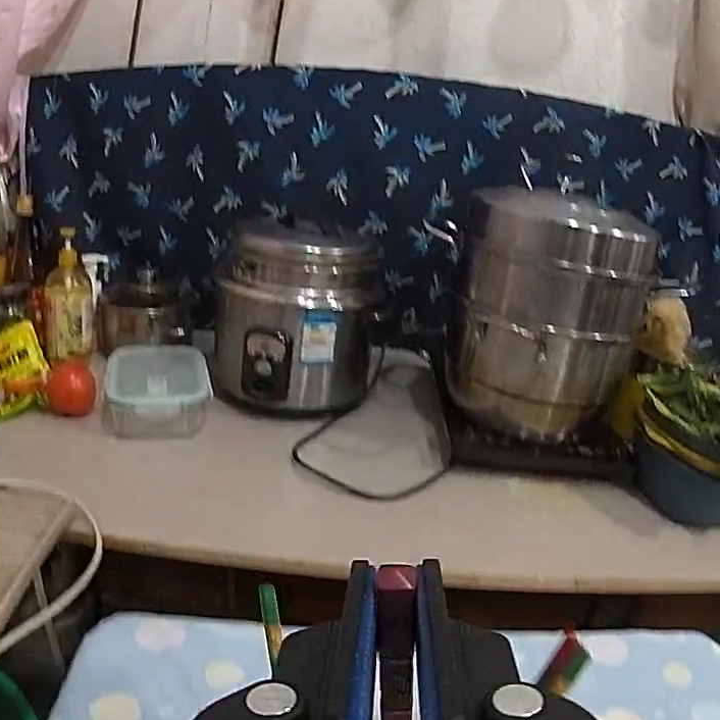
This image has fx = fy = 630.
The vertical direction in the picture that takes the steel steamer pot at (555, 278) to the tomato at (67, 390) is down.
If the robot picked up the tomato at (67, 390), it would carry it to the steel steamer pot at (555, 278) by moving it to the right in the frame.
